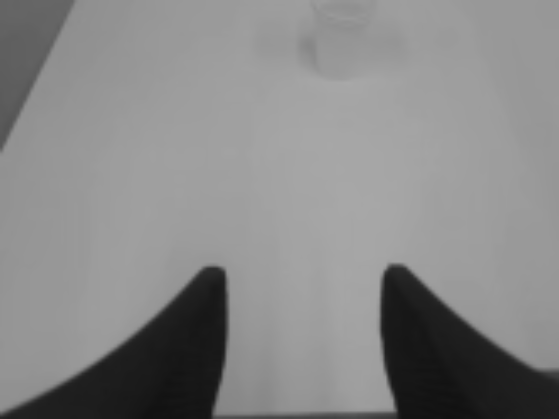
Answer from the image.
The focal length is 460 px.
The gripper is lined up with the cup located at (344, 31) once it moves 4.5 centimetres to the right and 4.4 centimetres up.
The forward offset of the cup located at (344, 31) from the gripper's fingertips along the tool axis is 39.8 centimetres.
